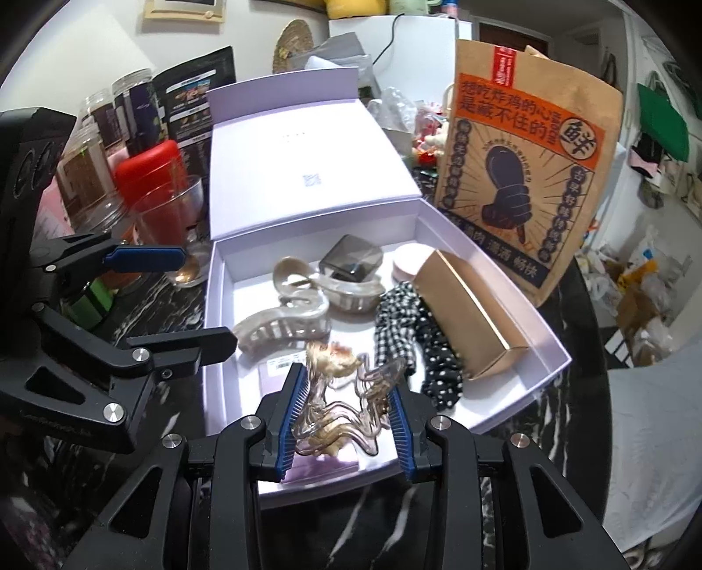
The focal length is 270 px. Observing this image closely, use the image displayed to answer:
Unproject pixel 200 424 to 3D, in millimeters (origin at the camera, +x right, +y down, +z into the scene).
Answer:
(-112, 97, 171)

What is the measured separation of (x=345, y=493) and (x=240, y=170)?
320 millimetres

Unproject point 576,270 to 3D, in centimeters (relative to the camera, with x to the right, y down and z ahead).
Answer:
(32.2, -4.1, 27.3)

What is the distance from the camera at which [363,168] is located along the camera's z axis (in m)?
0.275

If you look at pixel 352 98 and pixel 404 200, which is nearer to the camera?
pixel 404 200

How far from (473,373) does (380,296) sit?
9.5 centimetres

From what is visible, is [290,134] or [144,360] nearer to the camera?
[144,360]

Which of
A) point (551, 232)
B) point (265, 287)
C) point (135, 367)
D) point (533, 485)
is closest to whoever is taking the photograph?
point (533, 485)

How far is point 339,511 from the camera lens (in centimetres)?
13.1

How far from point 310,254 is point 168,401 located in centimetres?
20.1

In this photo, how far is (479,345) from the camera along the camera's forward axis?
0.161m

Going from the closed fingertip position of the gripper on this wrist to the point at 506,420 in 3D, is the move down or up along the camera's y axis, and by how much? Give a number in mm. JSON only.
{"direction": "down", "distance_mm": 54}

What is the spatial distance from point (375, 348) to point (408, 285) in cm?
5.7

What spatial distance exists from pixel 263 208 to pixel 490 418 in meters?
0.255

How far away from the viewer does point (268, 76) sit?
0.268 m

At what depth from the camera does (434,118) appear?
0.516 meters

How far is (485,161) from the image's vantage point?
0.201 m

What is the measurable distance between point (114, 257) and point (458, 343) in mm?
239

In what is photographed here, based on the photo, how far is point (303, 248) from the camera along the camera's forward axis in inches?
10.73

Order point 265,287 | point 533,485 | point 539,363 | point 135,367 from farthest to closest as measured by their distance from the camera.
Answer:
point 265,287 → point 539,363 → point 135,367 → point 533,485

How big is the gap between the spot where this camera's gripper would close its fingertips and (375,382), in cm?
2.8

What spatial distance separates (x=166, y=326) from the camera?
24.0 cm

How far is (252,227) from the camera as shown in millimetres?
241

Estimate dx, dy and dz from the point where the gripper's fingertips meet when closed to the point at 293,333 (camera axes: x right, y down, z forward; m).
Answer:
(-0.041, -0.011, 0.075)

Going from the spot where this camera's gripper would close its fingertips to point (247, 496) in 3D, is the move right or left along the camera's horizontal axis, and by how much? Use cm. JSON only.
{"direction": "left", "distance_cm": 2.5}

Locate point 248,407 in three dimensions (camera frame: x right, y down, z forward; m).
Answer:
(-0.071, 0.080, 0.180)

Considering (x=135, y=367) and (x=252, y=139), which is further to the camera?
(x=252, y=139)
